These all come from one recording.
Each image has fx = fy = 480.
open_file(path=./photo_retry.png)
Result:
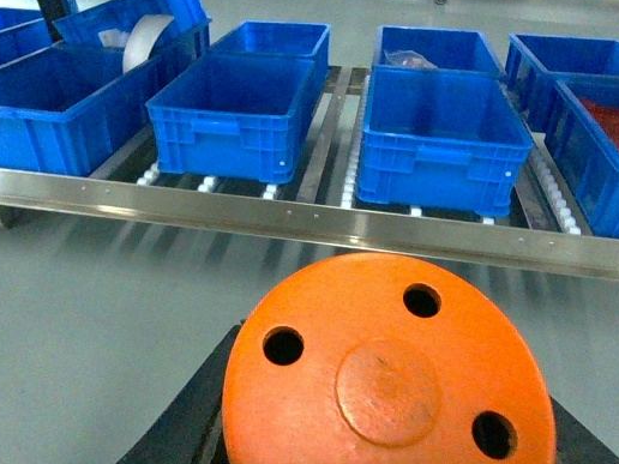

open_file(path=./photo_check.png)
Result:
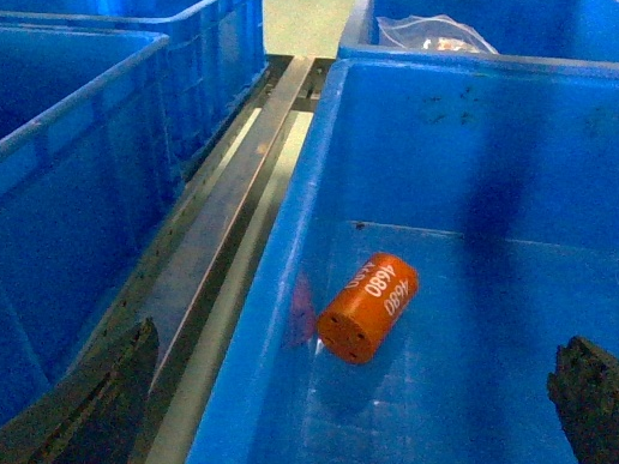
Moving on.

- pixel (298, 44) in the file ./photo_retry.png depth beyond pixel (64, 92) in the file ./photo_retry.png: 28 cm.
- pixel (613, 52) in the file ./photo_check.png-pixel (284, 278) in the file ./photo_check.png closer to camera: Pixel (284, 278) in the file ./photo_check.png.
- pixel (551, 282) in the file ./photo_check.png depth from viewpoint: 41 cm.
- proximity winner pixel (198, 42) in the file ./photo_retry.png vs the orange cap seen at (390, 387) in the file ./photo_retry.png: The orange cap seen at (390, 387) in the file ./photo_retry.png.
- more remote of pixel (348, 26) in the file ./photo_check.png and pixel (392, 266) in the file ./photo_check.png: Pixel (348, 26) in the file ./photo_check.png.
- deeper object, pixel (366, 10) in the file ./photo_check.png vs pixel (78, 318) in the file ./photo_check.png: Pixel (366, 10) in the file ./photo_check.png.
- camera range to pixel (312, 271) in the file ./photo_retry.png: 8 cm.
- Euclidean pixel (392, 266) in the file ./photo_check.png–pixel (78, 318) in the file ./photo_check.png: 22 cm.
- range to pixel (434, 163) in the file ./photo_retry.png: 95 cm.
